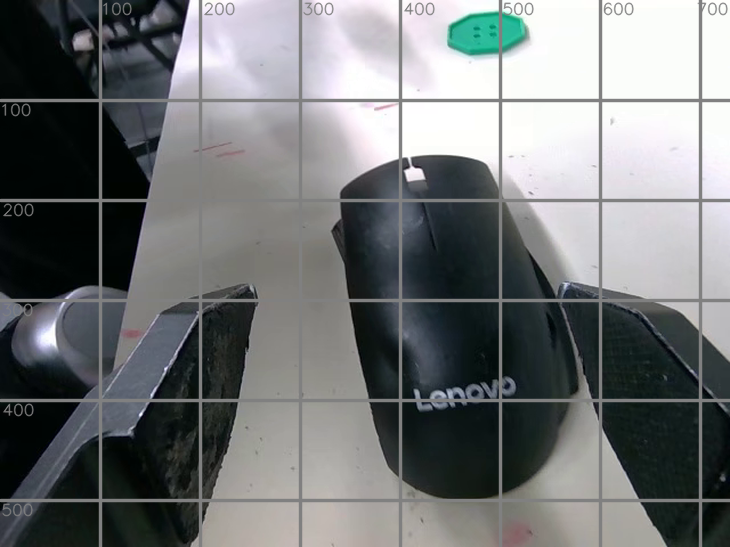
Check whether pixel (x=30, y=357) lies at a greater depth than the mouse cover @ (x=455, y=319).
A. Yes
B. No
A
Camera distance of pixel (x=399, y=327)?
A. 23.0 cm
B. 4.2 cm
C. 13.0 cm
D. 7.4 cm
C
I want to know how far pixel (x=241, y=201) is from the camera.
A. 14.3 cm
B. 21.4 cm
B
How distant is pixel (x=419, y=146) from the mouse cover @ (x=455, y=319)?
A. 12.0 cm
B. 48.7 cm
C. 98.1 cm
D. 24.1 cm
A
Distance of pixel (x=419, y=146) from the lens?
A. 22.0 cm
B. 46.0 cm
A
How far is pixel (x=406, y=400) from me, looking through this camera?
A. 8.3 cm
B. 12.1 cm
B
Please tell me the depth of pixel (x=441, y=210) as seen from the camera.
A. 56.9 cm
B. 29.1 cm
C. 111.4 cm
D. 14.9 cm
D
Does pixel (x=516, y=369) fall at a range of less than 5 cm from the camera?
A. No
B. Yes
A
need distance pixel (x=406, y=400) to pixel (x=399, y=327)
2.1 cm
